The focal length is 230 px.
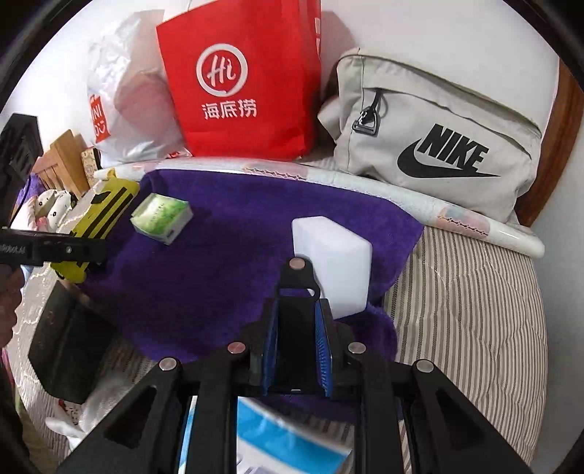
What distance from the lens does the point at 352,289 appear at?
5.53 inches

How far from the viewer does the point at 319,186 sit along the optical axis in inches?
9.41

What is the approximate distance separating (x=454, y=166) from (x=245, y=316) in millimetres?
282

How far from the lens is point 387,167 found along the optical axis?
0.810ft

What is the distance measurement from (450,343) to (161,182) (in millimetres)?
410

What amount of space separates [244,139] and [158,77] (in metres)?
0.231

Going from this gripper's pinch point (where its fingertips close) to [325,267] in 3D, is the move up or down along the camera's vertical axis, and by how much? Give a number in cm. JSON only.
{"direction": "up", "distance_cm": 2.4}

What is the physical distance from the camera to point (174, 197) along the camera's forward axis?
28.2 cm

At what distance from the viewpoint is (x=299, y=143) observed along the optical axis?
305 mm

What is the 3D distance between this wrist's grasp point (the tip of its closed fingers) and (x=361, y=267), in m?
0.046

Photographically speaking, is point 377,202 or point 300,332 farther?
point 377,202

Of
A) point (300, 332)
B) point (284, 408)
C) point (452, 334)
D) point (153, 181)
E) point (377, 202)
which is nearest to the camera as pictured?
point (300, 332)

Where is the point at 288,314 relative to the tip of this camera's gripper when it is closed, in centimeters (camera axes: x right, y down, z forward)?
(-0.6, 0.0, -0.9)

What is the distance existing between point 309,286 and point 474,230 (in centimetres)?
23.6

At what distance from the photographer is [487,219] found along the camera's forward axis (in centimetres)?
21.3

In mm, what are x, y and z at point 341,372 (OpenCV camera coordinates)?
(16, 44, 70)

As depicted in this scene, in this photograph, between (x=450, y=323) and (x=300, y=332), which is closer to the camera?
(x=300, y=332)

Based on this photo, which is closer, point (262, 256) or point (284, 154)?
point (262, 256)

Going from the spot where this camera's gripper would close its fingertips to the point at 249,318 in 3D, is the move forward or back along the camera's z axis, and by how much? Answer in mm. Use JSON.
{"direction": "forward", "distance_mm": 54}

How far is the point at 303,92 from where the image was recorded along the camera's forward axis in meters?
0.243

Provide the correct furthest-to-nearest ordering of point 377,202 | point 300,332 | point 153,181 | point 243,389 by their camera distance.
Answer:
1. point 153,181
2. point 377,202
3. point 300,332
4. point 243,389

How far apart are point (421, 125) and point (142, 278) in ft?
1.182

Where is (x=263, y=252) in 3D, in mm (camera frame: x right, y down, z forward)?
(-34, 4, 226)

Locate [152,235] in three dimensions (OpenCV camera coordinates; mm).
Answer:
(-169, -15, 223)

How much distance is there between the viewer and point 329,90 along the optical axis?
28.9cm

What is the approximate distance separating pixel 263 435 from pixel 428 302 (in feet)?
0.614

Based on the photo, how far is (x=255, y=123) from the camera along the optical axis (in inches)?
11.29
